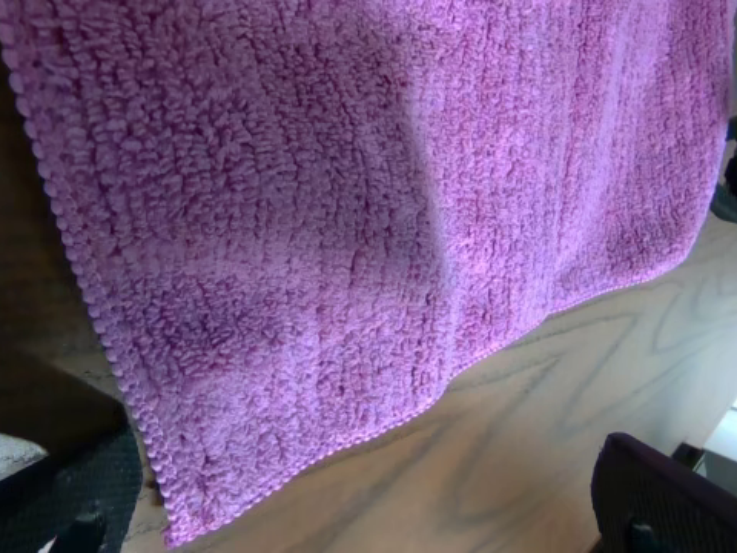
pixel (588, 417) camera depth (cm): 29.3
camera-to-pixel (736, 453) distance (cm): 315.7
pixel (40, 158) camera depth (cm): 7.0
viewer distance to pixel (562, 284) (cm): 20.5
